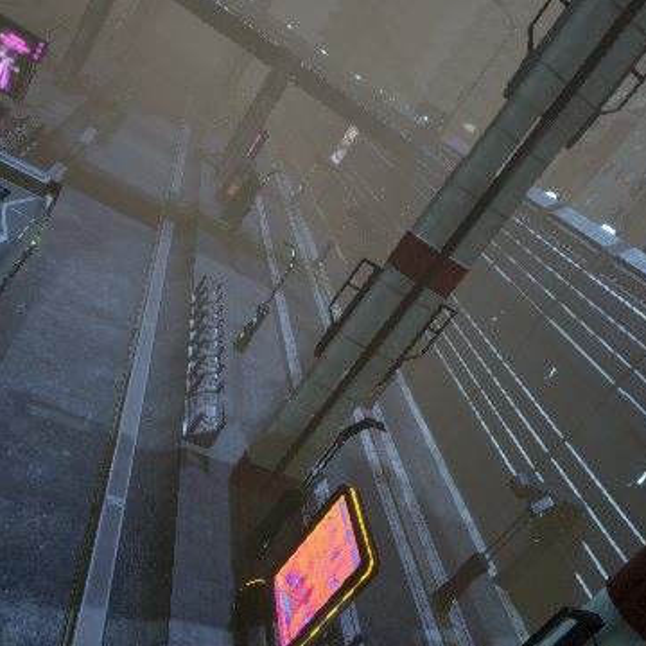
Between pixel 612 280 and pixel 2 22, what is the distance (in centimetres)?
3052

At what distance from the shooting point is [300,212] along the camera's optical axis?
5728cm

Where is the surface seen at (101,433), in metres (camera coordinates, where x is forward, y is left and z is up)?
(19.46, 7.33, -3.61)

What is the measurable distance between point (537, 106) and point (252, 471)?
13821mm

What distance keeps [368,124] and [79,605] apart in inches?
1669

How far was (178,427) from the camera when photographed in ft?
67.2

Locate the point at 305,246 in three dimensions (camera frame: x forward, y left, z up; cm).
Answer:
(4817, 141, 651)

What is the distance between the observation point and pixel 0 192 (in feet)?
54.2

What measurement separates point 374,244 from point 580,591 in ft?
105

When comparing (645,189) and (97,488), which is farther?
(645,189)

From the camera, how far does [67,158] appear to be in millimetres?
34564

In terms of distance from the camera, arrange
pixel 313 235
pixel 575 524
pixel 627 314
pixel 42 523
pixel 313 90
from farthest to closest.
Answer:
pixel 313 235
pixel 313 90
pixel 627 314
pixel 575 524
pixel 42 523

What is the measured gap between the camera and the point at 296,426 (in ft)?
60.6

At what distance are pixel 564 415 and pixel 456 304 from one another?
1140 cm

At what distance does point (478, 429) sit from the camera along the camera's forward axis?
2898 cm

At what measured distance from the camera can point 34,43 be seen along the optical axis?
2697 centimetres

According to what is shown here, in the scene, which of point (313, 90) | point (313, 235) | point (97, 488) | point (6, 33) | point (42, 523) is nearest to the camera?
point (42, 523)

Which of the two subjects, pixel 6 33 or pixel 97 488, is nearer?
pixel 97 488

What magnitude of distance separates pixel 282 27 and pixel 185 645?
249 ft

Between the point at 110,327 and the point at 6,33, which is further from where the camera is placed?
the point at 6,33

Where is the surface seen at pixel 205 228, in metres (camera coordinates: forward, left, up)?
(37.60, 7.66, 6.24)

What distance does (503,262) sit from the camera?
32792 mm

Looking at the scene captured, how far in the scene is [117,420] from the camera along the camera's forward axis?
20.0m
